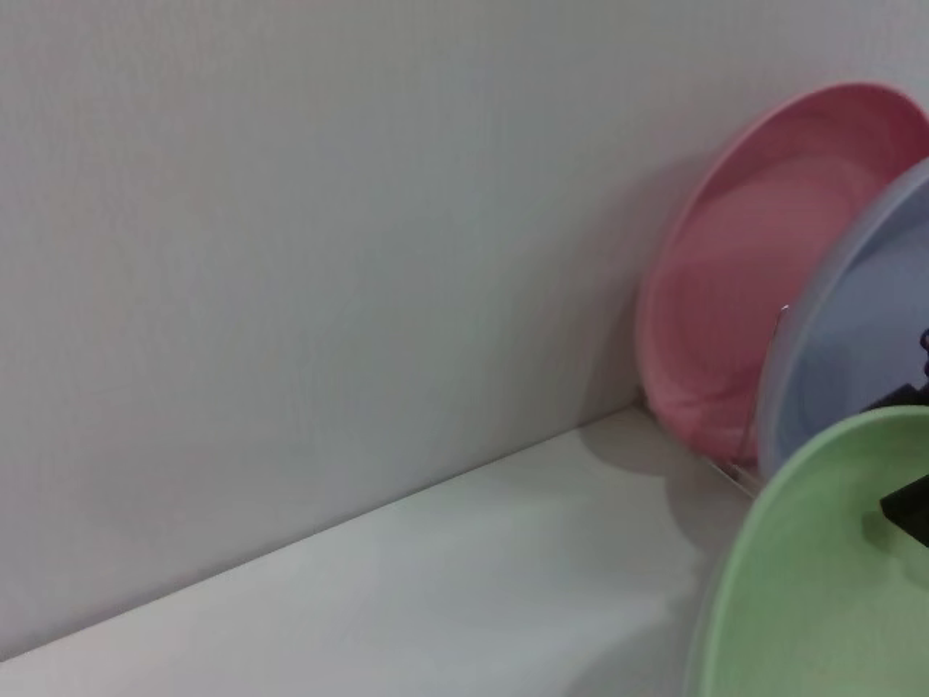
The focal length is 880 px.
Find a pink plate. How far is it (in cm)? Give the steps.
Position in the image: (801, 173)
Endpoints: (656, 415), (868, 85)
Span in the image = sqrt((868 - 656)**2 + (415 - 85)**2) = 392 px
True span ~ 18.5 cm
Distance = focal length * true span / span in the image = 880 * 18.5 / 392 = 41.5 cm
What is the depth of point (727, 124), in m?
0.450
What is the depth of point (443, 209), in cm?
39.0
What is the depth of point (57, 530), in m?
0.388
